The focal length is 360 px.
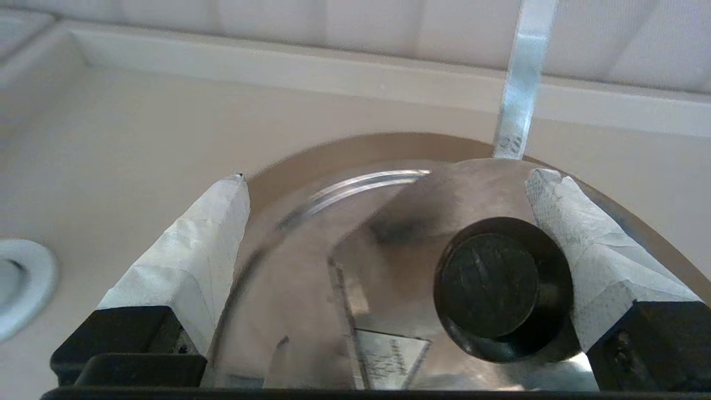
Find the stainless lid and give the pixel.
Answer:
[389,261]

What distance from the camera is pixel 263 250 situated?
19.0 centimetres
